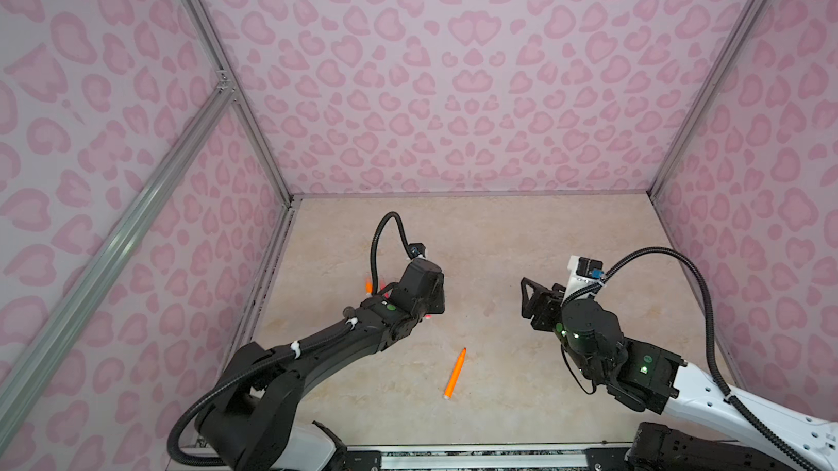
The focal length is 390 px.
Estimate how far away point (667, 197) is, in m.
1.22
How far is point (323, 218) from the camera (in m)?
1.19
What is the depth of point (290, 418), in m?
0.45
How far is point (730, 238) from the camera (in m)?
0.95
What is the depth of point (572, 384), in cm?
85.8
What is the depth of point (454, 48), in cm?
92.0
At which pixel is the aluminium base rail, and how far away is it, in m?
(539, 467), 0.761 m
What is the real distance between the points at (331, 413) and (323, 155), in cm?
70.2
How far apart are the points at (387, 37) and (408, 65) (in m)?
0.08
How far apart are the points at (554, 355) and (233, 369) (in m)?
0.69
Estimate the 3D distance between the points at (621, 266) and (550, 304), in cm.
12.6
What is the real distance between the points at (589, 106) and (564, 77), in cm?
11.5
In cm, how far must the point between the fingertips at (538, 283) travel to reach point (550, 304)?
11.0
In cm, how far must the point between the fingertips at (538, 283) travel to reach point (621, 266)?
17.4
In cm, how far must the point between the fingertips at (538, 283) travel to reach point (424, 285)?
22.3
